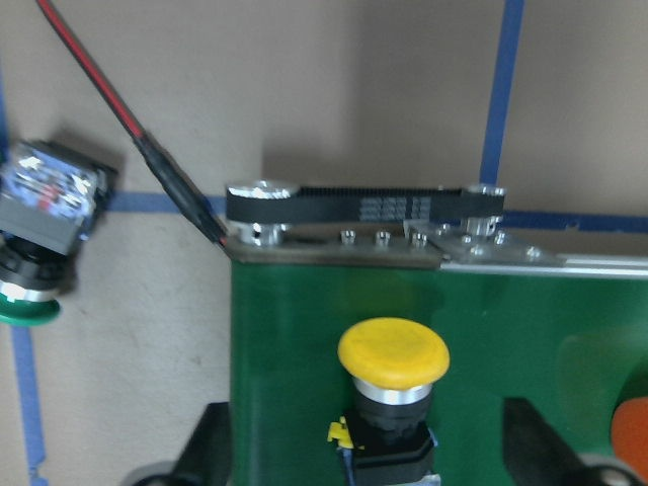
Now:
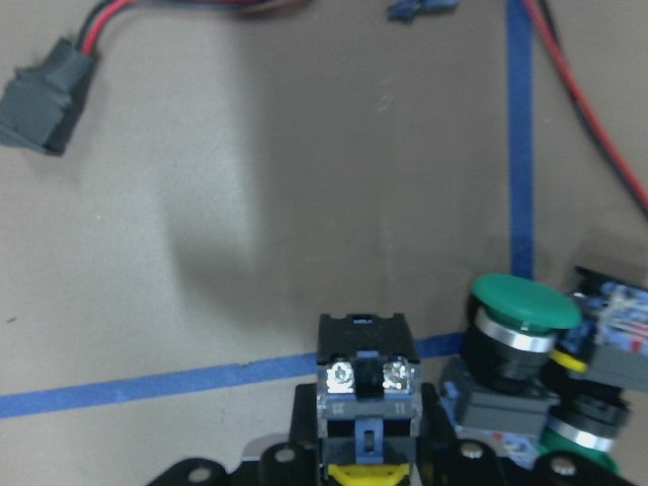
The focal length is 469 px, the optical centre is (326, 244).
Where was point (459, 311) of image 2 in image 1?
out of view
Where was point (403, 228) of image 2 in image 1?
out of view
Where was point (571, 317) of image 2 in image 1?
out of view
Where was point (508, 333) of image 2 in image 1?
out of view
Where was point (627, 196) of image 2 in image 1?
[95, 79]
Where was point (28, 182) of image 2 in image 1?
out of view
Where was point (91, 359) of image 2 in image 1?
out of view
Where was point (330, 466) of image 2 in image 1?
out of view
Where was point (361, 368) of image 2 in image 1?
out of view
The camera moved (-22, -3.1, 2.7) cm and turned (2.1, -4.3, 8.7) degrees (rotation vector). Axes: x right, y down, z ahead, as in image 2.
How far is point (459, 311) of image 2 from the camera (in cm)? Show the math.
Same point in image 1: out of view, so can't triangulate
Depth by eye ≈ 19.7 cm
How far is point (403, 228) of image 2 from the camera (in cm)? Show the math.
Same point in image 1: out of view, so can't triangulate
Depth by eye ≈ 18.6 cm
